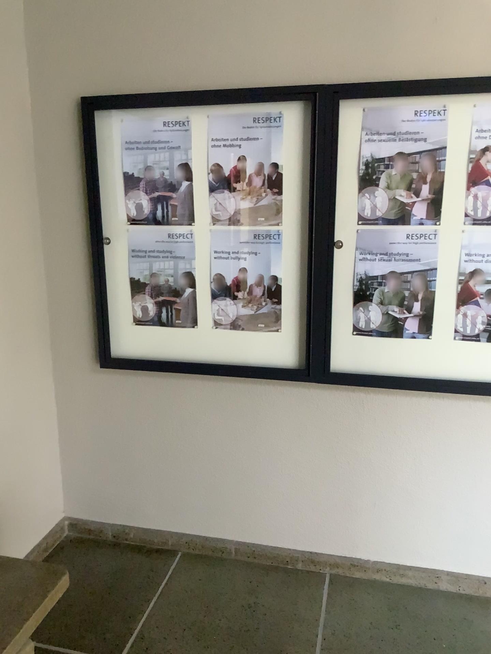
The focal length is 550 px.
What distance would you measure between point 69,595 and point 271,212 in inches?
68.7

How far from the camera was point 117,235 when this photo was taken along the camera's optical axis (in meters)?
2.30

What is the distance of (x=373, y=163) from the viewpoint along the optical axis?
2014 mm

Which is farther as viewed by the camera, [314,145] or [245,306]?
[245,306]

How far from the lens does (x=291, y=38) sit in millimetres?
1996

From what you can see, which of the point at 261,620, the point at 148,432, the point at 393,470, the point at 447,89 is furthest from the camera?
the point at 148,432

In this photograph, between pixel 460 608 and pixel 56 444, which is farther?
pixel 56 444

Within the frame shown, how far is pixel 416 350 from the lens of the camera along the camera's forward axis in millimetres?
2135

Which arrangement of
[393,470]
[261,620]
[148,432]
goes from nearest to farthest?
1. [261,620]
2. [393,470]
3. [148,432]

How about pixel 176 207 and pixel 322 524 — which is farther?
pixel 322 524

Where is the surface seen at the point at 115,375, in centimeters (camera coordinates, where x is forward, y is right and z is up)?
(247, -58, -25)

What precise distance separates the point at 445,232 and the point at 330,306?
0.50 m

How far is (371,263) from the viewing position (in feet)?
6.89

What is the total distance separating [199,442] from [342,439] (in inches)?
24.9

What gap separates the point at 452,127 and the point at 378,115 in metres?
0.26

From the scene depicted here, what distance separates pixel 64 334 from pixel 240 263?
2.95ft

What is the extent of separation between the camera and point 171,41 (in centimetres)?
210

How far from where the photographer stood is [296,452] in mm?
2348

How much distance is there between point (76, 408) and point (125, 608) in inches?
34.8

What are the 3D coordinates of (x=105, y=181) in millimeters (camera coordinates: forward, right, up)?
(2244, -571, 567)

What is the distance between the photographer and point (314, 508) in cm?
238

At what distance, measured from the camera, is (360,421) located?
7.40ft

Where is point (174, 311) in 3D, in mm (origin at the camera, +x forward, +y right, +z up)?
(2336, -300, 35)
